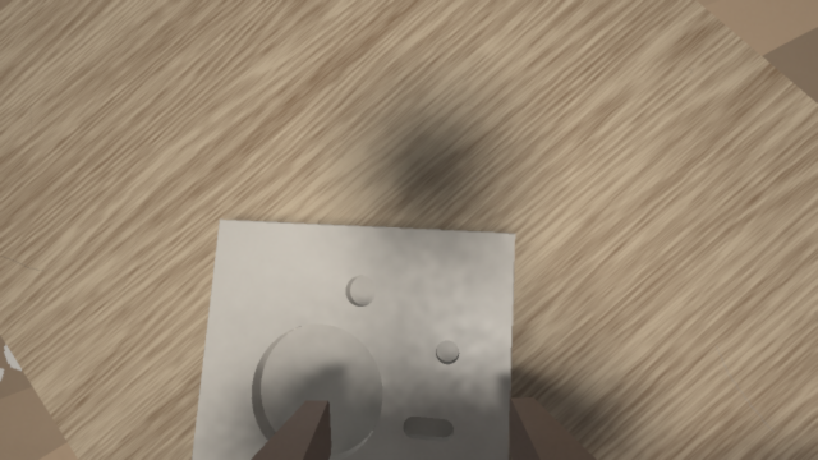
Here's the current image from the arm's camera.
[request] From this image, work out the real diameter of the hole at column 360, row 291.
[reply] ~11mm
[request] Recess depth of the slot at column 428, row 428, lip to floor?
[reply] ~4mm
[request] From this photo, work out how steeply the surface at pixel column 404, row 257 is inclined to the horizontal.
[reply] ~0 deg
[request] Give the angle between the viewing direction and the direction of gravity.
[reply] ~9 deg
